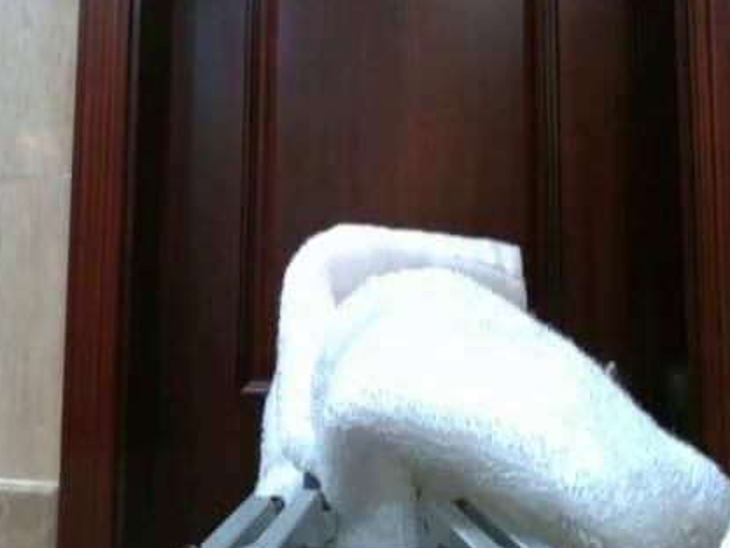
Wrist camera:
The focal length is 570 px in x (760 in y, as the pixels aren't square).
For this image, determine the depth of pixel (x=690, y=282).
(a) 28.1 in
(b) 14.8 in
(a) 28.1 in
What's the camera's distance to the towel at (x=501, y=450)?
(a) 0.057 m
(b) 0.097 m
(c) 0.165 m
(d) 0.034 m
(c) 0.165 m
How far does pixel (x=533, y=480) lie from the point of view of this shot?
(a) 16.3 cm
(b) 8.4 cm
(a) 16.3 cm
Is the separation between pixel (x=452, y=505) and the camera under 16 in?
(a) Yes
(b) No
(a) Yes
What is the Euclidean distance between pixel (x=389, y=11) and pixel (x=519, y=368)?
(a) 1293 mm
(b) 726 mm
(b) 726 mm
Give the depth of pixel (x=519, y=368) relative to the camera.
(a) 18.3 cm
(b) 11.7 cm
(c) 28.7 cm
(a) 18.3 cm
